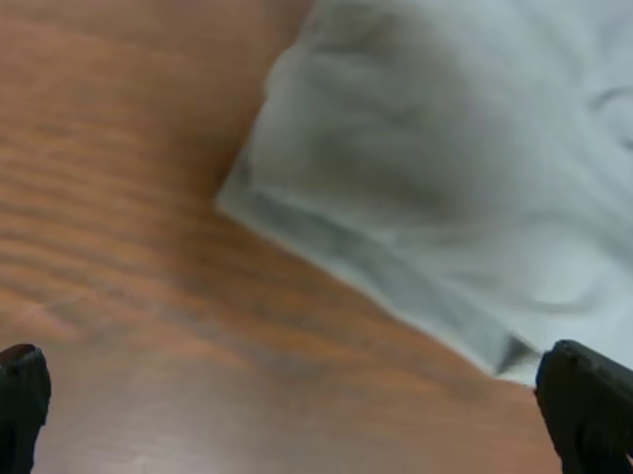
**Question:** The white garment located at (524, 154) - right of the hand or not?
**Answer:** yes

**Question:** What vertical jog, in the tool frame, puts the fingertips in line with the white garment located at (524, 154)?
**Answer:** 0.030 metres down.

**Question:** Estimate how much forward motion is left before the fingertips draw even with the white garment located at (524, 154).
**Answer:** 0.177 metres forward.

